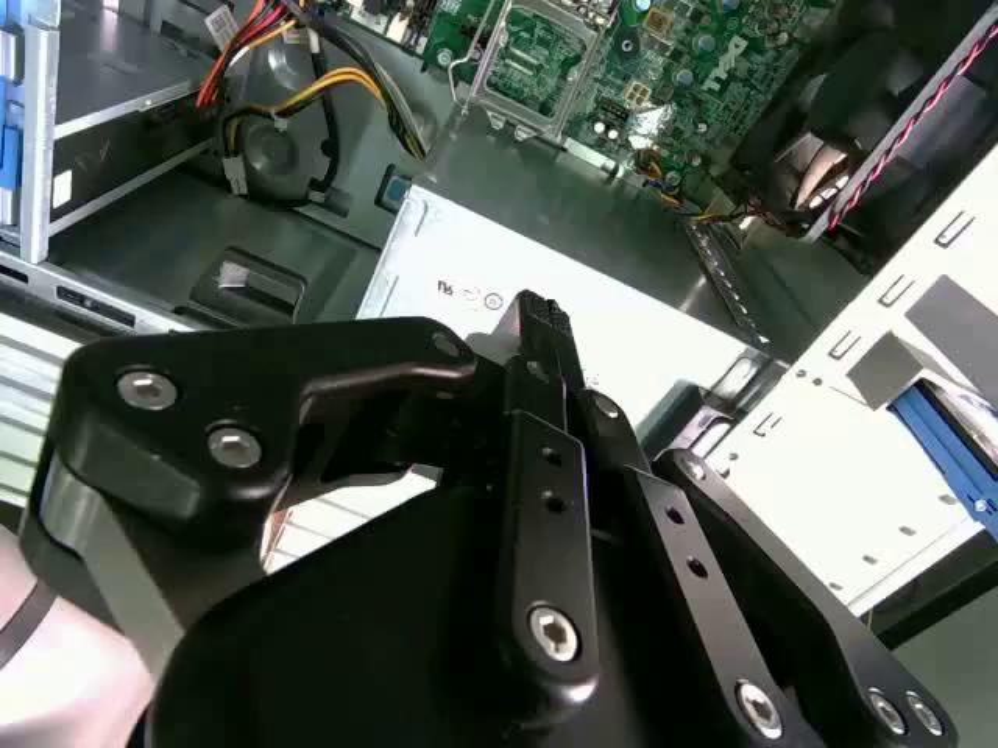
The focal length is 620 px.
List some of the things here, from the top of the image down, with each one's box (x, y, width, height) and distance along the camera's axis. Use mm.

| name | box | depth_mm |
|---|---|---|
| green circuit board | [424, 0, 413, 187] | 296 |
| black cooling fan | [725, 0, 273, 254] | 198 |
| blue plastic bracket | [889, 388, 109, 151] | 304 |

